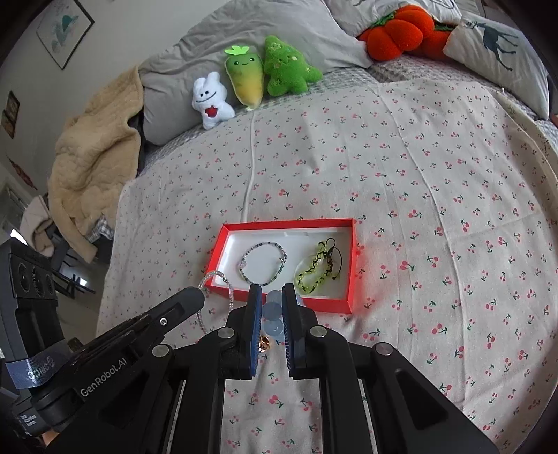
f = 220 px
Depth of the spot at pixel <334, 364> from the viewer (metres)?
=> About 0.058 m.
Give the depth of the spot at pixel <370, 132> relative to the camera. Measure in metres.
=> Somewhere near 0.339 m.
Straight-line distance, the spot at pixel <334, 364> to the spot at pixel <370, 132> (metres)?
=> It's about 0.401 m.
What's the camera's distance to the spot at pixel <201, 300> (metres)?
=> Somewhere near 0.147 m.
